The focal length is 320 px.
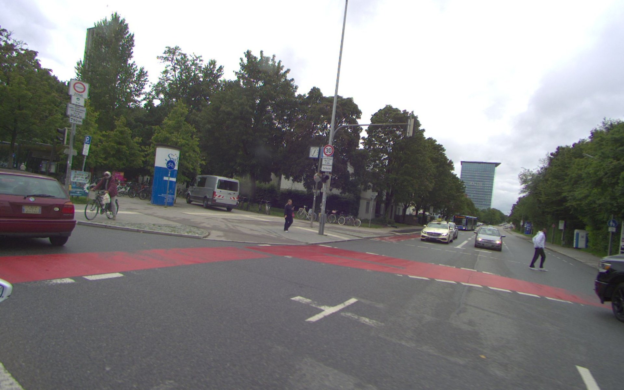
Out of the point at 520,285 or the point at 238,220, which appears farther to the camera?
the point at 238,220

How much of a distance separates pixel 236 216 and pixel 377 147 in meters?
24.3

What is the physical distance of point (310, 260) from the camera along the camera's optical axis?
29.8 ft

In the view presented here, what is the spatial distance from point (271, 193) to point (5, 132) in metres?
25.3

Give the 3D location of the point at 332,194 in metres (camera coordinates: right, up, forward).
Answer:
(2.23, 1.05, 37.15)

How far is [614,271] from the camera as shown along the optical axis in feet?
22.5

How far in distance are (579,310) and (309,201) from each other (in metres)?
32.3

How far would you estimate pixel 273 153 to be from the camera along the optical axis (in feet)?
104

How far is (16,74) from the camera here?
21.4 meters

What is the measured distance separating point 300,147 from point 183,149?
419 inches

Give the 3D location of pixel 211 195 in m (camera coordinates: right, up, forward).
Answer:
(-6.99, 0.54, 22.02)

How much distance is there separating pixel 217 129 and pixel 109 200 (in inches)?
918

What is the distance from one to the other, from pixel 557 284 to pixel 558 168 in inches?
1483

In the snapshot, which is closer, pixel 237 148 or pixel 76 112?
pixel 76 112

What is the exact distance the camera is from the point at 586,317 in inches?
256

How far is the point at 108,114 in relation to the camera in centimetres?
4218

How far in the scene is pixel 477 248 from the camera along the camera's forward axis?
67.9 ft

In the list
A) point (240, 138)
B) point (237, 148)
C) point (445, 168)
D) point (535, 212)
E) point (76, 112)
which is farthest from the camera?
point (535, 212)

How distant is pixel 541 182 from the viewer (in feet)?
162

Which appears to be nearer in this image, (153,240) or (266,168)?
(153,240)

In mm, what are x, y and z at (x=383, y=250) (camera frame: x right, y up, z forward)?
(3034, -1943, 13904)

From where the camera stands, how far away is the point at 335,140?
1362 inches

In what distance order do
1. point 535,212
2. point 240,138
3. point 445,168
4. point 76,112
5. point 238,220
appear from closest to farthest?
point 76,112 < point 238,220 < point 240,138 < point 445,168 < point 535,212
